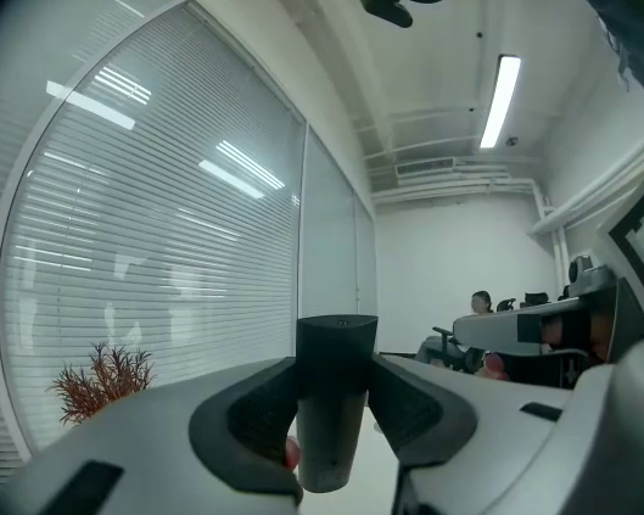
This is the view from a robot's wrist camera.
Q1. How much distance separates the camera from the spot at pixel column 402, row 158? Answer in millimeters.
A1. Approx. 2801 mm

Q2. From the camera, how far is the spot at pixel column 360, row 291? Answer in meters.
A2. Approx. 2.041 m

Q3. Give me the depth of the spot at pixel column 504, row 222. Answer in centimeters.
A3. Approx. 225.0 cm

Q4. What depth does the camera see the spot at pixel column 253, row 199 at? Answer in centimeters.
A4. Approx. 78.0 cm

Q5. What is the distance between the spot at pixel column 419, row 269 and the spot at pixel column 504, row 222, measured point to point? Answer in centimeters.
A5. Approx. 176.1 cm

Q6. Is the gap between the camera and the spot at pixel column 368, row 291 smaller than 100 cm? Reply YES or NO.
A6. NO

